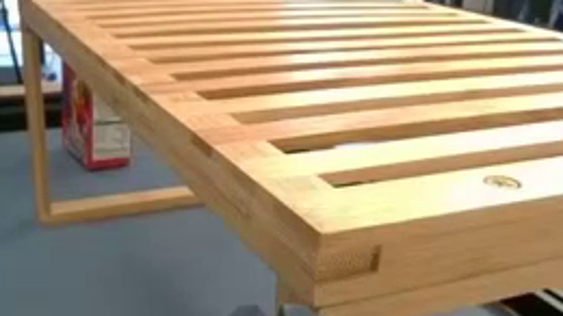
Input: Compared with point (46, 200), is point (349, 146) farther from the camera? Yes or no?
Output: no
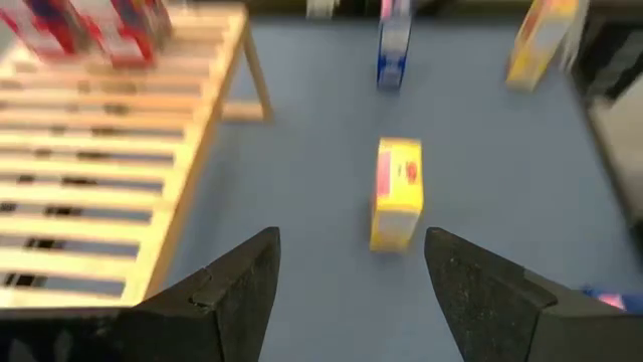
Input: Compared with point (169, 57), is point (510, 174) farther from the camera? Yes or no?
Output: yes
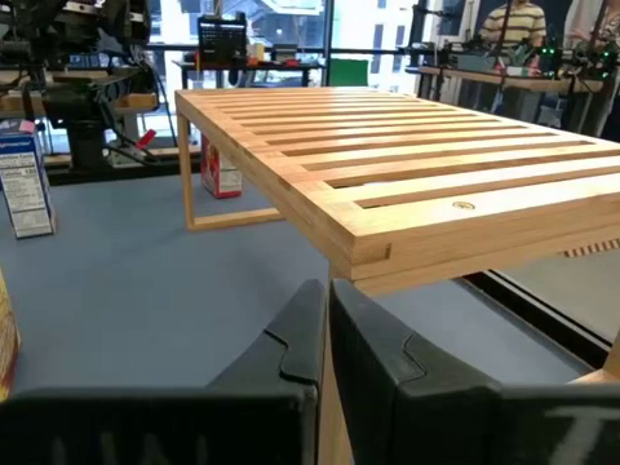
Input: Compared with point (172, 295), is point (118, 337) farther from the camera? Yes or no?
Output: no
